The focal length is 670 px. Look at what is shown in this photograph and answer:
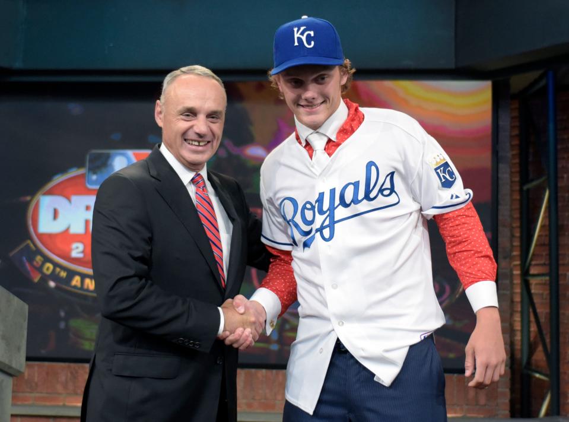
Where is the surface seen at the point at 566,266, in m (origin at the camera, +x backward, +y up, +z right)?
(-5.86, -0.49, 2.47)

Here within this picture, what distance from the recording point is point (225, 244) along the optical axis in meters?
2.23

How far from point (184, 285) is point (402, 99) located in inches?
130

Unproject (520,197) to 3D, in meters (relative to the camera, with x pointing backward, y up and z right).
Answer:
(-6.14, 0.13, 2.16)

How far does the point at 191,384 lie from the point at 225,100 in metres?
0.97

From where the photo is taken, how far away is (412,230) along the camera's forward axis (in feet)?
6.67

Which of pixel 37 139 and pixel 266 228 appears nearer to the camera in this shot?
pixel 266 228

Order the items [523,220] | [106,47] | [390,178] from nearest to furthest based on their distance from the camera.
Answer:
[390,178], [106,47], [523,220]

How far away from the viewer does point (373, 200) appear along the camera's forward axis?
78.6 inches

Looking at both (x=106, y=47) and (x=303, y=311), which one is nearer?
(x=303, y=311)

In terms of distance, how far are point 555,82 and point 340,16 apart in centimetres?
176

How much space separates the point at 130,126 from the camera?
5.15 m

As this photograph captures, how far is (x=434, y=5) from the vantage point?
15.8ft

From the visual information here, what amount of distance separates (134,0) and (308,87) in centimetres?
330

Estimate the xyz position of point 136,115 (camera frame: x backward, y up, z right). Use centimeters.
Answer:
(-515, 74, -114)

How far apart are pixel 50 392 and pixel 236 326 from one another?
3.62 m

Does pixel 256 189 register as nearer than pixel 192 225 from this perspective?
No

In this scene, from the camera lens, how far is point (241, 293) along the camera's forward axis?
16.5 ft

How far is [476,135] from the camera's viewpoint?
16.3 ft

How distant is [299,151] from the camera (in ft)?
7.11

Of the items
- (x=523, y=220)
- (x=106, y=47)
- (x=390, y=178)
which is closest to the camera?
(x=390, y=178)

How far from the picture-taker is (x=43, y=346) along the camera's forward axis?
5.10m

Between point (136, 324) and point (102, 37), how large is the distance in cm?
352
